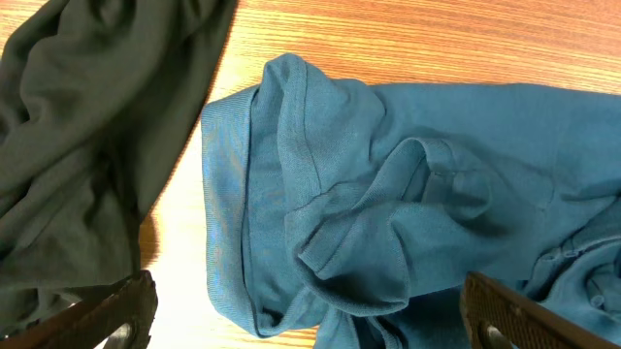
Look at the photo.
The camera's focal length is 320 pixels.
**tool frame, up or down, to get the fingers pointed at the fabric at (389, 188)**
Down.

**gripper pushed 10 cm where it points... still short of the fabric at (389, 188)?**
Yes.

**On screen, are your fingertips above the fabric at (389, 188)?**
No.

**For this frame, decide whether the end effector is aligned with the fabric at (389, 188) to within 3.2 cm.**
No.

